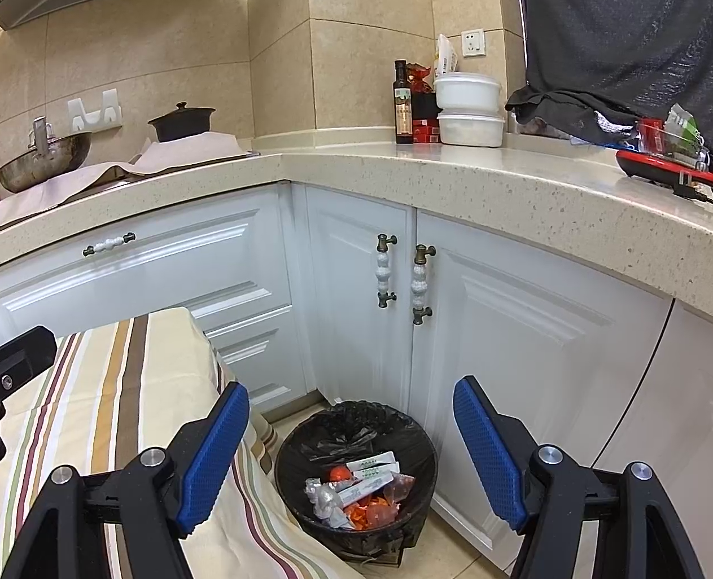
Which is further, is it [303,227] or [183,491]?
[303,227]

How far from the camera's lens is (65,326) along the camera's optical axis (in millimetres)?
552

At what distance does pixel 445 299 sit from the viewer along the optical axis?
0.47 meters

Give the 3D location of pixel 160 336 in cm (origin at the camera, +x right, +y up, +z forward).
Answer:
(-30.1, -7.1, 46.8)

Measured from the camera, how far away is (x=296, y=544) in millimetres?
275

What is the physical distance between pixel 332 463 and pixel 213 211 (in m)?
0.57

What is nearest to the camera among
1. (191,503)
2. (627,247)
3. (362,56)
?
(191,503)

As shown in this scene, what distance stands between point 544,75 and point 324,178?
729mm

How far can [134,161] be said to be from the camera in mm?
737

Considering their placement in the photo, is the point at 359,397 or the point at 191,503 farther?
the point at 359,397

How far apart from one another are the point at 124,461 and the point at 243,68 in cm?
130.7

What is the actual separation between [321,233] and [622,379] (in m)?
0.60

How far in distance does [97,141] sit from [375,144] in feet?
3.09

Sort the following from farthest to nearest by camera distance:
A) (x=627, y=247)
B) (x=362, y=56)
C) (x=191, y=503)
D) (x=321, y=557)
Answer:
(x=362, y=56) → (x=321, y=557) → (x=627, y=247) → (x=191, y=503)

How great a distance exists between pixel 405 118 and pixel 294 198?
36.9 cm

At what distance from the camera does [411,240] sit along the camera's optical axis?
483 mm

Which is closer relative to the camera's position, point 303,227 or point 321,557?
point 321,557

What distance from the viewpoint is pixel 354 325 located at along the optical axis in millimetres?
704

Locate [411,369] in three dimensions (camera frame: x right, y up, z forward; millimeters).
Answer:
(95, -137, 583)

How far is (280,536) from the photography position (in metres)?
0.27

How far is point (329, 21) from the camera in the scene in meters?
0.71

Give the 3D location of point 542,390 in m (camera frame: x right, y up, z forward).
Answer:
(0.221, -0.118, 0.356)

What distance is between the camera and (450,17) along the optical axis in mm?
818
